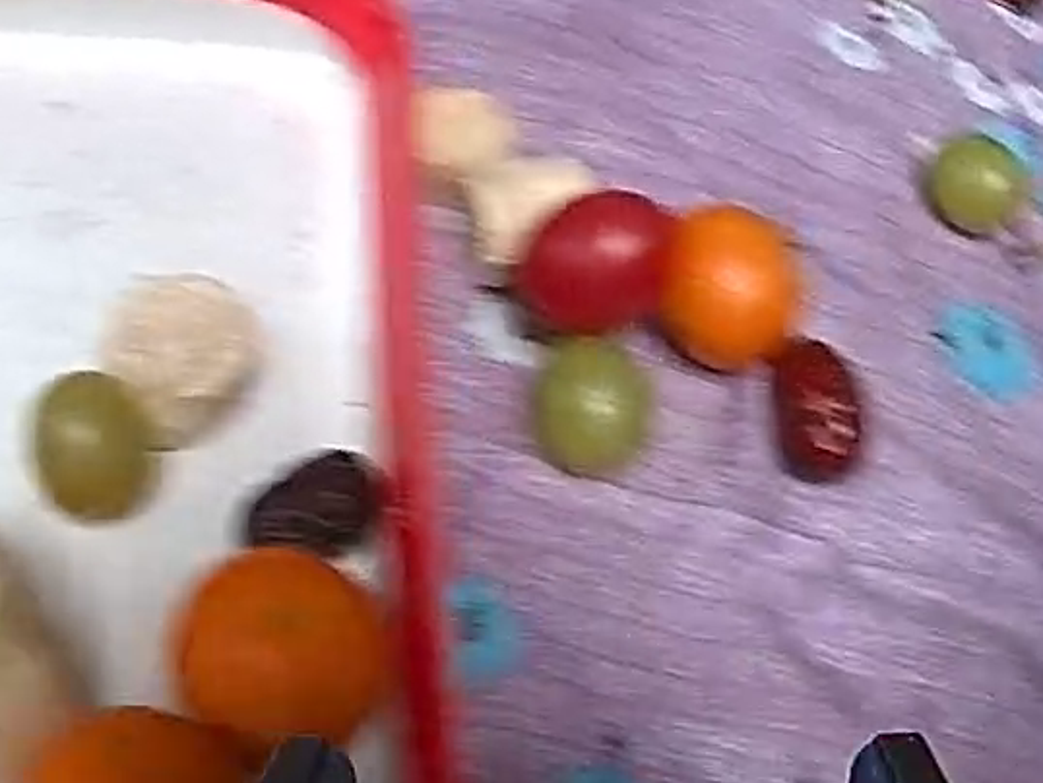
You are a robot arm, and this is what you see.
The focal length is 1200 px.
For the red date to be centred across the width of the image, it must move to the left.
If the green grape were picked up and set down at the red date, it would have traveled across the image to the right.
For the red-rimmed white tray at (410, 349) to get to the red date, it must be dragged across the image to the right.
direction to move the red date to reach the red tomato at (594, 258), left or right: left
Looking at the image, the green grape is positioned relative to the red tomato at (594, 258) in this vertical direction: down.
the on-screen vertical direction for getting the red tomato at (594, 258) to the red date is down
